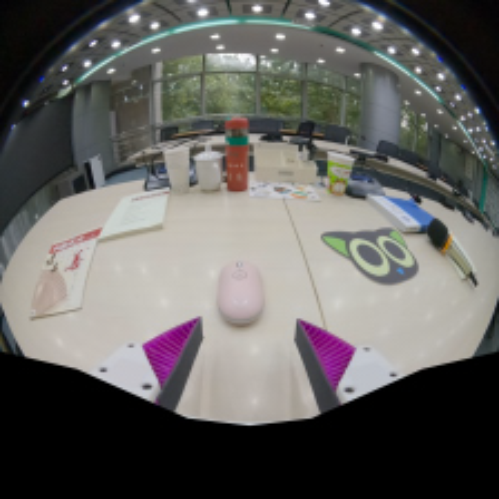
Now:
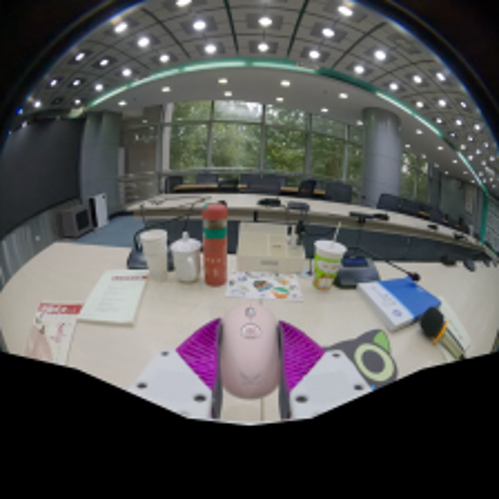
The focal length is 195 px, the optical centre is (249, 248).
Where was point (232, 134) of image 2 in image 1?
[224, 85]
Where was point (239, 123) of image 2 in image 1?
[231, 74]
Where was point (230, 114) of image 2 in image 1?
[222, 65]
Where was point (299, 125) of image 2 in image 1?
[294, 75]
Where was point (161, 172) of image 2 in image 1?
[155, 125]
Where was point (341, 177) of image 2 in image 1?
[339, 123]
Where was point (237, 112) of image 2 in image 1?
[229, 63]
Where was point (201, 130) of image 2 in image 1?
[192, 83]
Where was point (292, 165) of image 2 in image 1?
[288, 112]
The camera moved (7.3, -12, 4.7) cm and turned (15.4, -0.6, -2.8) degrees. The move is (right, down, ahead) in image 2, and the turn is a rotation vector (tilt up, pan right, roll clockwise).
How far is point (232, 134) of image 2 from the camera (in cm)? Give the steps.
Match in image 1: (224, 85)
Lens distortion: too large to triangulate
Estimated depth ≈ 452.2 cm
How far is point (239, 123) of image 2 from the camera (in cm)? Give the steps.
Match in image 1: (231, 74)
Lens distortion: too large to triangulate
Estimated depth ≈ 438.7 cm
